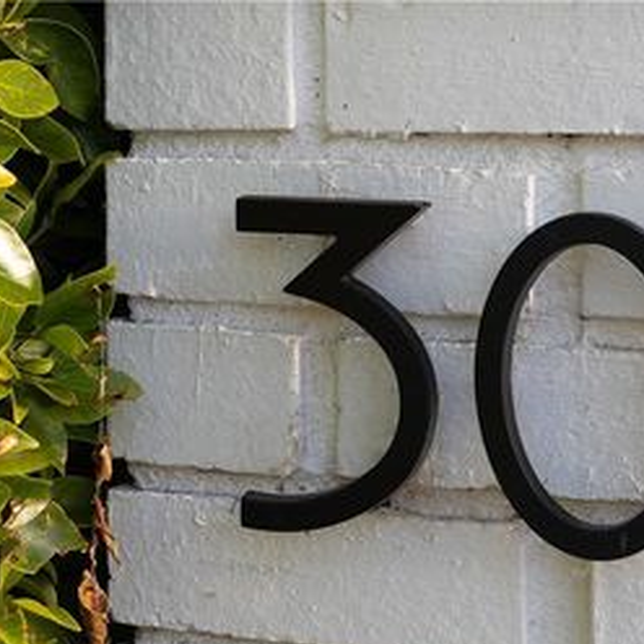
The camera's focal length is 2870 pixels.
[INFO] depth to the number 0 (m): 1.25
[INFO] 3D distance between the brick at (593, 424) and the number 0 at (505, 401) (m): 0.04
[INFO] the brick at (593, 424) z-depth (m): 1.26
